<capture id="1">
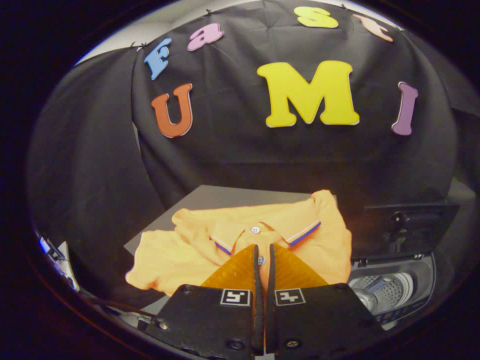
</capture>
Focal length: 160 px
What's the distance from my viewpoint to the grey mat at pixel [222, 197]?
374 mm

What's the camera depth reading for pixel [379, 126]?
412 mm

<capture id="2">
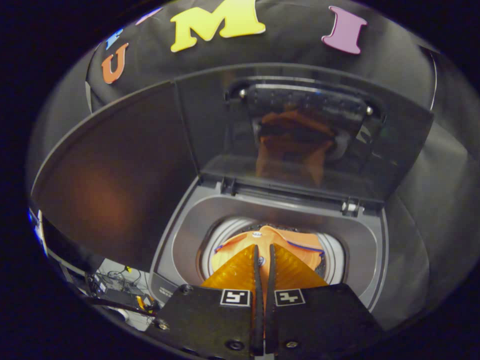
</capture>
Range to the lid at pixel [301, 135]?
194 mm

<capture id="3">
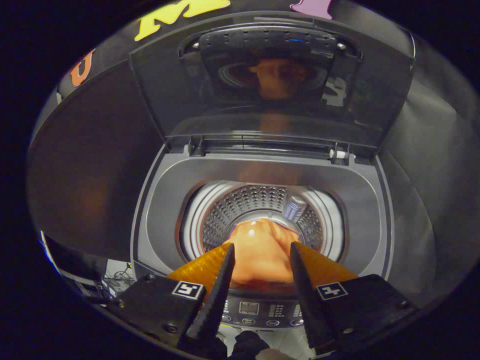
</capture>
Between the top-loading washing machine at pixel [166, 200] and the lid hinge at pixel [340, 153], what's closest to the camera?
The lid hinge

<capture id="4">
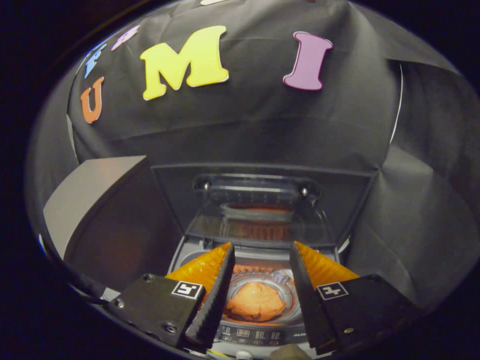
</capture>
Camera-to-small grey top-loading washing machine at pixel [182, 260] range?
319 mm

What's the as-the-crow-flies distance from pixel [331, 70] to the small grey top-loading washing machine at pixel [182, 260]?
798 mm

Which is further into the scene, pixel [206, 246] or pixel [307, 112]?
Pixel [307, 112]

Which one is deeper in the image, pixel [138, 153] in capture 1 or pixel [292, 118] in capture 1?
Pixel [138, 153] in capture 1

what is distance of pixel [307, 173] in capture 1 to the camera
621 mm

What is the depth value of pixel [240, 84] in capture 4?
451 mm

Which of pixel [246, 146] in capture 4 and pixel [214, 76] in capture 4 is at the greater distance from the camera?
Pixel [246, 146] in capture 4

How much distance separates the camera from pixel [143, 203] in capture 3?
220 mm

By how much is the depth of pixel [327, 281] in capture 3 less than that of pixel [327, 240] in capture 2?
166 mm

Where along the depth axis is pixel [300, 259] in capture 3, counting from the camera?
104 mm

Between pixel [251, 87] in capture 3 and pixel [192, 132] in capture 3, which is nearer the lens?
Pixel [251, 87] in capture 3

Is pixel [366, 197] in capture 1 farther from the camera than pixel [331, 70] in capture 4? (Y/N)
Y

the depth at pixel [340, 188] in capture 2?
228 mm

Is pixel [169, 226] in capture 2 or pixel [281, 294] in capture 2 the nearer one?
Pixel [281, 294] in capture 2

